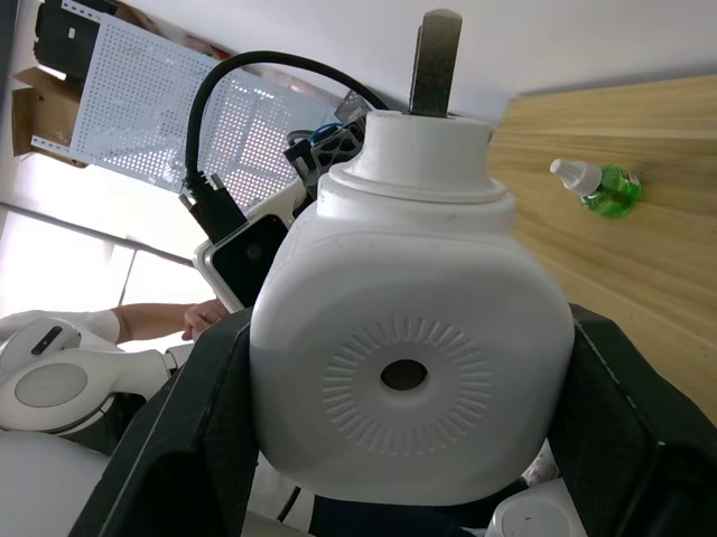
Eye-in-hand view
Operator: Point column 585, row 317: less than 10 cm from camera? Answer yes or no.
Robot: Yes
Operator: depth of point column 584, row 178
Robot: 38.5 cm
Operator: From the camera's viewpoint, is point column 475, row 446 closer in than point column 606, row 209? Answer yes or no.
Robot: Yes
Operator: distance camera point column 664, row 210
Robot: 35.1 cm
Operator: Measure point column 606, row 209 to point column 584, row 178, straight line.
Robot: 4.0 cm
